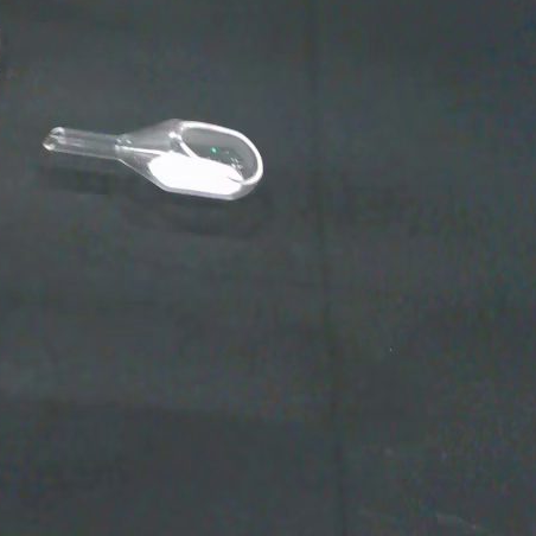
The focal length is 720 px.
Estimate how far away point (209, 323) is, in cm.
32.5
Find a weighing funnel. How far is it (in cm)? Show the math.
Position in the image: (176, 163)
Edges: (46, 137), (262, 168)
Size in pixels = sqrt((262 - 46)**2 + (168 - 137)**2) = 218 px
Real size ~ 11.1 cm
Depth = focal length * real size / size in pixels = 720 * 11.1 / 218 = 36.7 cm
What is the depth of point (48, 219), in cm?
34.2
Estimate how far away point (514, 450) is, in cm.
31.8
